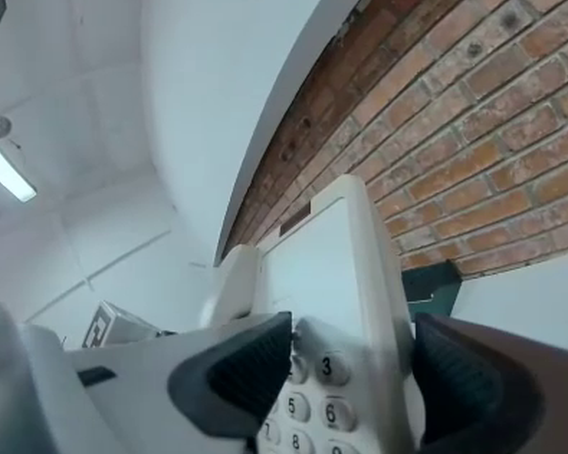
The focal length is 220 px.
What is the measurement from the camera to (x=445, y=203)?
1.321ft

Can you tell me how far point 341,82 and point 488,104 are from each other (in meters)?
0.353

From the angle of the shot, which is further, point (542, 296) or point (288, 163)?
point (288, 163)

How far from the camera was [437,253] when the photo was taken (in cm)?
47.8

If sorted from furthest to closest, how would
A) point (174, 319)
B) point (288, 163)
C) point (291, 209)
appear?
point (174, 319) → point (291, 209) → point (288, 163)

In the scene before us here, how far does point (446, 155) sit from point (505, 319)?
36.4 centimetres

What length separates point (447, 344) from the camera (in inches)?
2.22

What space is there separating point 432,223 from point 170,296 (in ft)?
10.270

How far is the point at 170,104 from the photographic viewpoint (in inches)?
49.00

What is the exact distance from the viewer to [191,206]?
197.7 cm

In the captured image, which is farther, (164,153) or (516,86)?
(164,153)

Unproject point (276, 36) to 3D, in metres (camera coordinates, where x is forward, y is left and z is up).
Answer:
(0.387, 0.041, 0.411)

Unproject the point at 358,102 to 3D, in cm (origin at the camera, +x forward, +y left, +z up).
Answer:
(46.3, -17.1, 30.9)

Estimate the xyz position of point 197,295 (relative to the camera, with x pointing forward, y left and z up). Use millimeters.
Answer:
(2905, 1162, -895)

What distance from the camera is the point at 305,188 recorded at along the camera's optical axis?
807 millimetres

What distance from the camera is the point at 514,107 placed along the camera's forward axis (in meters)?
0.204

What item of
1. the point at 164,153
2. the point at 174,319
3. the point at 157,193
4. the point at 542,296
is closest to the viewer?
the point at 542,296

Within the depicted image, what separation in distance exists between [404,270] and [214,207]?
112.2 cm

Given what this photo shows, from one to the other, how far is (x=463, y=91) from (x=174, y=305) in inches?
131.09

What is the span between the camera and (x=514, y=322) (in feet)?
0.794

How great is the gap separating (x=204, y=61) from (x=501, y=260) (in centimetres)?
110.7

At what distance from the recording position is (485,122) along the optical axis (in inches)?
10.22

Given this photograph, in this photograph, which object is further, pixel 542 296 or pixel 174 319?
pixel 174 319
